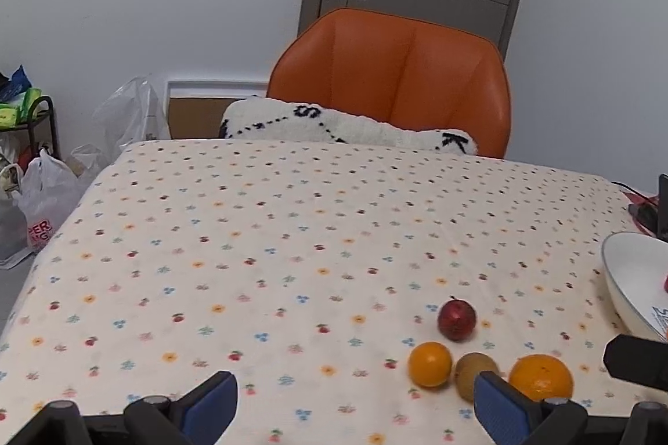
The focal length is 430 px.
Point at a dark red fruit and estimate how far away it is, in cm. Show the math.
Pixel: (456, 321)
Edges: (450, 339), (463, 300)
Size in the image = √((463 - 450)² + (339 - 300)²) = 41 px
Real size ≈ 2.6 cm
Depth = focal length × real size / size in the image = 430 × 2.6 / 41 = 27.3 cm
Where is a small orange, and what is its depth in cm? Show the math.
Pixel: (430, 360)
Edges: (430, 342), (430, 387)
Size in the image = 387 - 342 = 45 px
Real size ≈ 2.5 cm
Depth = focal length × real size / size in the image = 430 × 2.5 / 45 = 23.9 cm
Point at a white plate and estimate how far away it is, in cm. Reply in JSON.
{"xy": [637, 263], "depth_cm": 36.1}
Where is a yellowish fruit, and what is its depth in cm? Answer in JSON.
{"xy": [479, 360], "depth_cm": 22.8}
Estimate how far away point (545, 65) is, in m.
1.38
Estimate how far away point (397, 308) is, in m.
0.28
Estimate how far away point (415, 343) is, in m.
0.26
